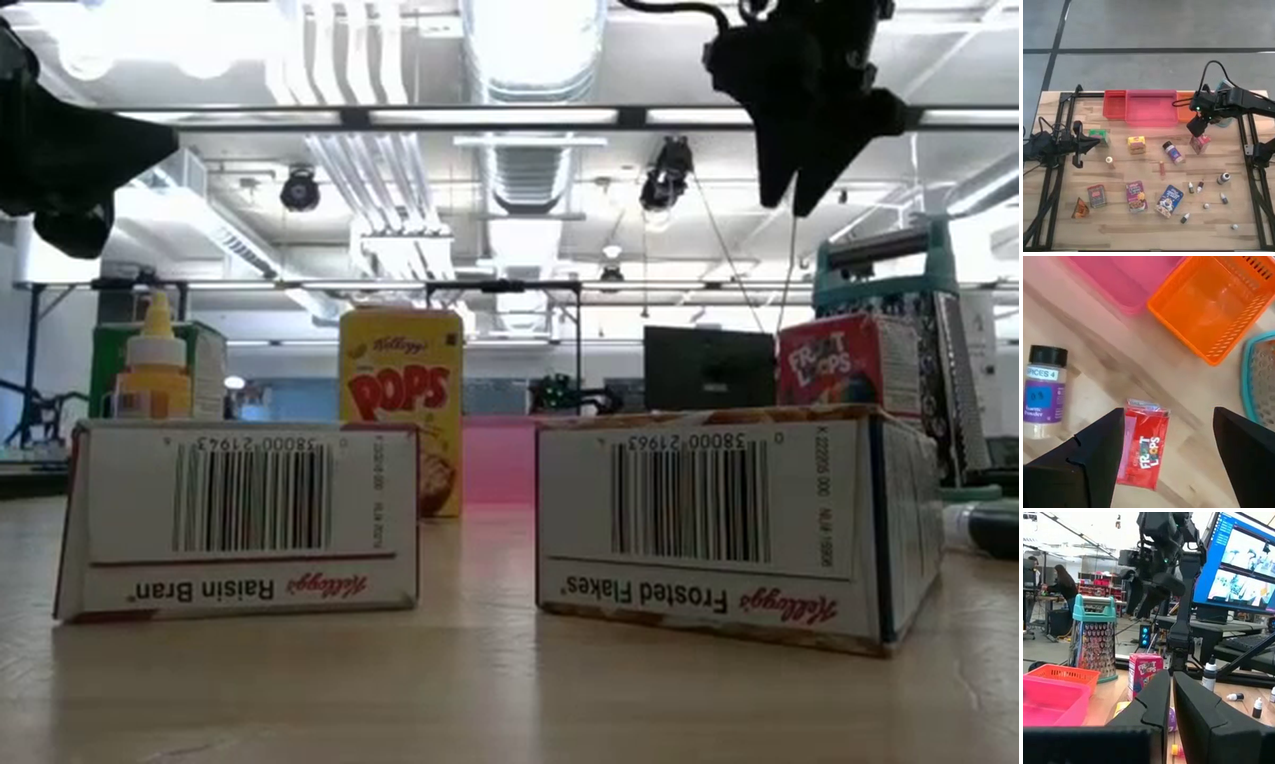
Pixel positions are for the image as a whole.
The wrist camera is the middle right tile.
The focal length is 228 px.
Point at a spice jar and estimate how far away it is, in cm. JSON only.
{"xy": [1041, 392], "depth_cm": 26.3}
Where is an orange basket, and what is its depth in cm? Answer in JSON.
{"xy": [1220, 302], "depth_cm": 32.8}
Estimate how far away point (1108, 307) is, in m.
0.317
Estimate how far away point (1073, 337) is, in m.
0.312
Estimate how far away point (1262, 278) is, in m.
0.299
